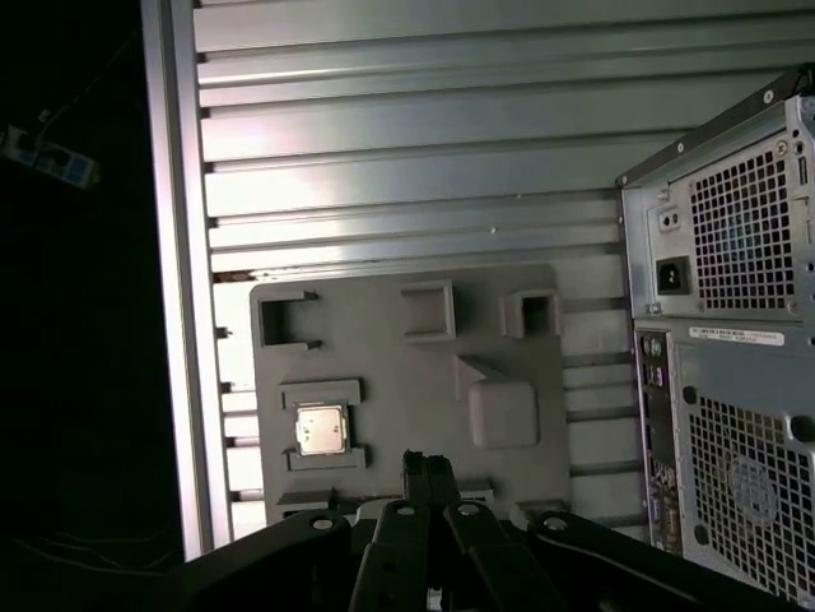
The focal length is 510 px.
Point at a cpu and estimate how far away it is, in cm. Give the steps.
Pixel: (321, 430)
Edge pixels: (296, 430), (347, 430)
Size in the image = 347 - 296 = 51 px
Actual size ~ 3.5 cm
Depth = focal length * actual size / size in the image = 510 * 3.5 / 51 = 35.0 cm
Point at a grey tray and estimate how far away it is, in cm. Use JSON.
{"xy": [420, 384], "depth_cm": 35.7}
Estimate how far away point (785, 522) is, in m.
0.225
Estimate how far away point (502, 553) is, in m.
0.092
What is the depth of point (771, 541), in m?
0.236
